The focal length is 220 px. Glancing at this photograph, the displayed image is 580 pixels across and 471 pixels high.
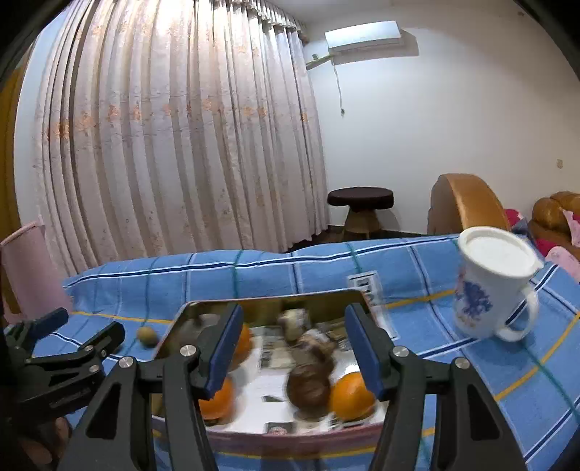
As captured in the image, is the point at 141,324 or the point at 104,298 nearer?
the point at 141,324

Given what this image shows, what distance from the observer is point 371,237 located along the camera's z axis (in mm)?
1979

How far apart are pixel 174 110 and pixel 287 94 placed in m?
1.18

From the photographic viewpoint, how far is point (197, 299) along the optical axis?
27.4cm

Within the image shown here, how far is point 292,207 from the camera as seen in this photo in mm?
2023

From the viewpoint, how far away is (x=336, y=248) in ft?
0.96

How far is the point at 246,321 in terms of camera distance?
245mm

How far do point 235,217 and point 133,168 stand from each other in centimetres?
73.7

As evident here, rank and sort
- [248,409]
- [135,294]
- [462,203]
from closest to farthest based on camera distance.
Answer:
1. [248,409]
2. [135,294]
3. [462,203]

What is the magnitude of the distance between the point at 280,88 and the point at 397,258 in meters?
2.01

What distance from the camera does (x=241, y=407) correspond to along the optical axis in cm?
15.3

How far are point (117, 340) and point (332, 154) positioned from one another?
2503 millimetres

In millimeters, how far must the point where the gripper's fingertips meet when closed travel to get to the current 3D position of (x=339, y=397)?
76

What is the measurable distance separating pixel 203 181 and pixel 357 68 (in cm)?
200.3

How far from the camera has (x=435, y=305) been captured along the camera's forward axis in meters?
0.23

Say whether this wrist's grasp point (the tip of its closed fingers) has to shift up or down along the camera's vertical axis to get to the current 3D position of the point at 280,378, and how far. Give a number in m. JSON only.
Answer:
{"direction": "down", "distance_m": 0.083}

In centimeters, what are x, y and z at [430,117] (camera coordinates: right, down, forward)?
(136.0, -130.1, 160.1)

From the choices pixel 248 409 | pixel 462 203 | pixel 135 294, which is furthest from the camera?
pixel 462 203

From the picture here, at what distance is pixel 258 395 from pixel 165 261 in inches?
10.15

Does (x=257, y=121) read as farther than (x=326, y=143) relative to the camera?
No

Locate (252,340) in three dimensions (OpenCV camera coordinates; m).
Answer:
(-0.044, 0.101, 0.230)

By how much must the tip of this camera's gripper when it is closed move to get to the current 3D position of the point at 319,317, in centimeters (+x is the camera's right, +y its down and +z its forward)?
(3.0, 4.1, 11.3)

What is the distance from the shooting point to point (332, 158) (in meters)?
2.30

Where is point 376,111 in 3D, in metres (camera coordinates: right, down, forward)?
(0.869, -1.423, 1.852)

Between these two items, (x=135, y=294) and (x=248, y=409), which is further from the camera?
(x=135, y=294)

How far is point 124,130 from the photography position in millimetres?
751

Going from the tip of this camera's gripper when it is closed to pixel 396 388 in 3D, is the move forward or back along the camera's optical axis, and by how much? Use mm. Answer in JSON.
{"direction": "back", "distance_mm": 70}
